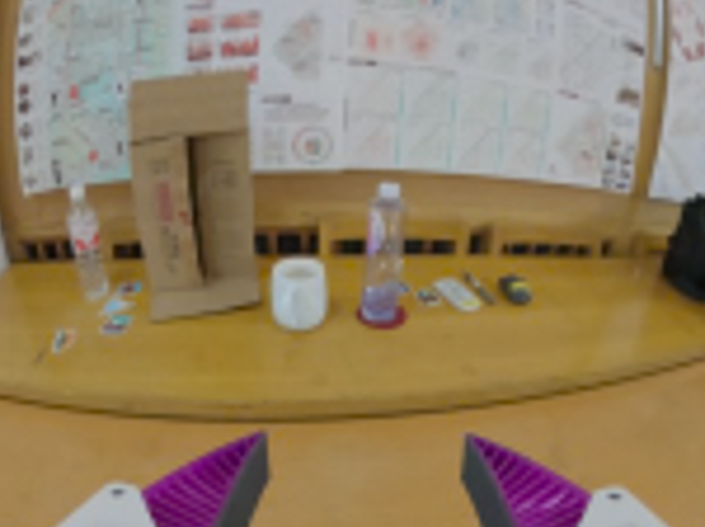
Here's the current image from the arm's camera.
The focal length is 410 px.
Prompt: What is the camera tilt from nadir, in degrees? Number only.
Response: 63

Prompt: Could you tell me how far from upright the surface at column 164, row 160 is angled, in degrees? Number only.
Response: 2

